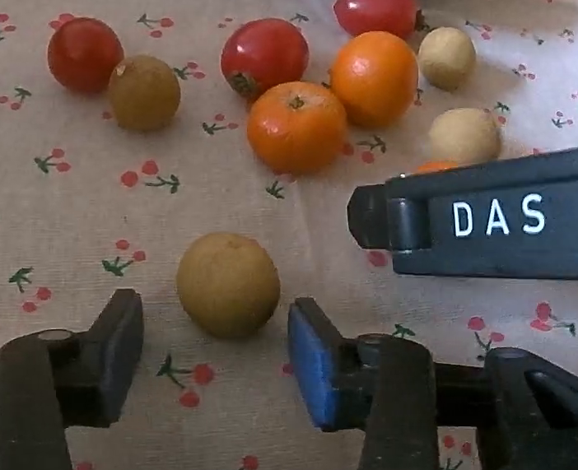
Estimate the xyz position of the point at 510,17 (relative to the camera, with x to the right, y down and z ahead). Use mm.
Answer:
(123, -114, 306)

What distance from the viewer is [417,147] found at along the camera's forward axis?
0.236 meters

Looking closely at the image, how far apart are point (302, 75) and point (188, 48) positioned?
0.051 meters

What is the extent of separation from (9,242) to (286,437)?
10.1 cm

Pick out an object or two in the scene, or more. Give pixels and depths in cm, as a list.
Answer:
- brown longan [228,284]: 16.0 cm

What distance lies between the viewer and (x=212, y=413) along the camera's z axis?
0.530ft

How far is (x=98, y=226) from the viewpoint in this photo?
7.37 inches

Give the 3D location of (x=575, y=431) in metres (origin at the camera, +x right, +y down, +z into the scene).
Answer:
(0.039, 0.027, 0.073)

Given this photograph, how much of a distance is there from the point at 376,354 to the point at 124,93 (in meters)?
0.135

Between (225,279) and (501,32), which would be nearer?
(225,279)

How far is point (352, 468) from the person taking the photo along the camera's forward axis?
0.523ft

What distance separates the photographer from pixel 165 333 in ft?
0.564

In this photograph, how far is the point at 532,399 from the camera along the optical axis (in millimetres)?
86

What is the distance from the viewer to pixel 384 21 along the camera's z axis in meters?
0.255

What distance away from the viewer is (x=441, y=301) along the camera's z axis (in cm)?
19.7

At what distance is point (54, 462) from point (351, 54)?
0.609 ft

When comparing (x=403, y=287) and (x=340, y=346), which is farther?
(x=403, y=287)

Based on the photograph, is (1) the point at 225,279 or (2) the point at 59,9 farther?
(2) the point at 59,9
